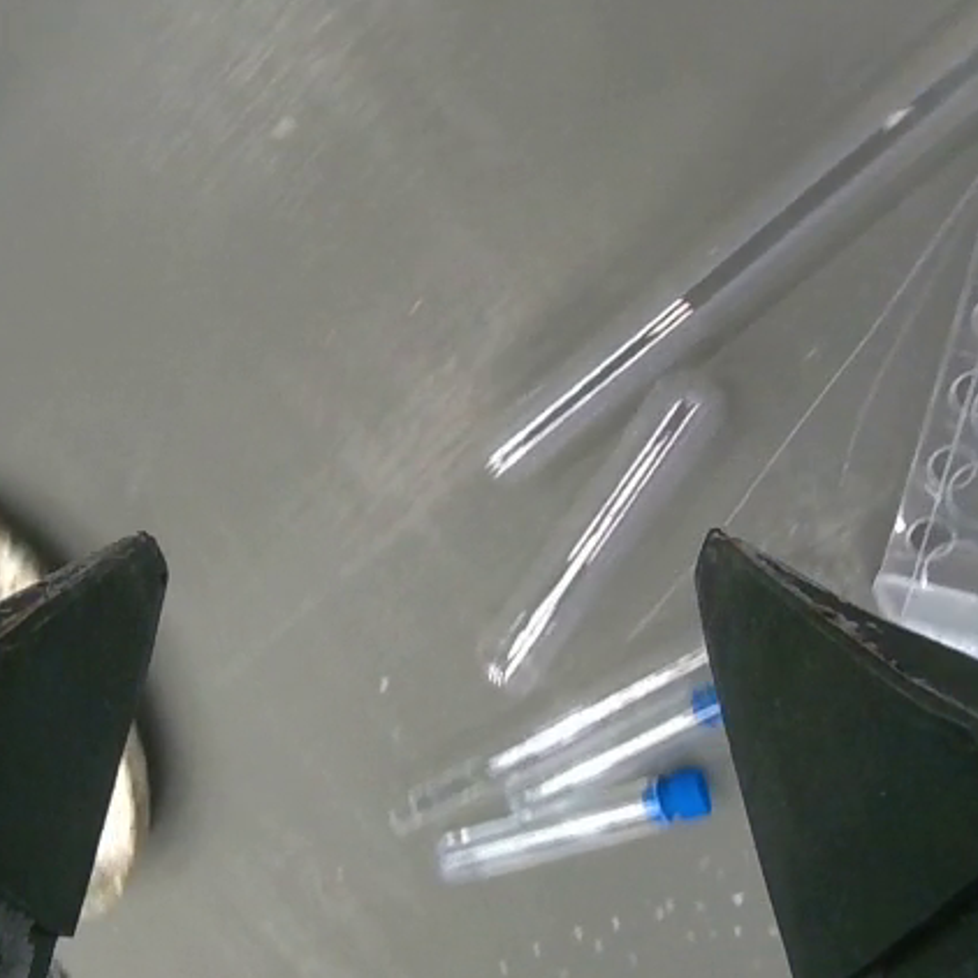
If x runs from the photo's left edge rightward, is the wider test tube at pixel (680, 415)'s x minus the long thin tube at pixel (923, 110)'s x positive? Answer: no
To pan the camera from the long thin tube at pixel (923, 110) toward the wider test tube at pixel (680, 415), which way should it turn, right or left? Answer: left
